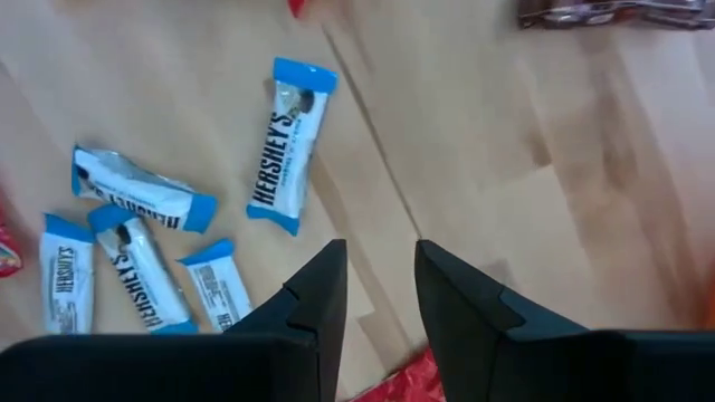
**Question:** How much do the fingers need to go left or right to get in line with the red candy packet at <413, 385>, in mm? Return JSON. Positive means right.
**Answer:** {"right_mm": 26}

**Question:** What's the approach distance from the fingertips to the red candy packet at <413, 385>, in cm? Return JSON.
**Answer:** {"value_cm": 7.9}

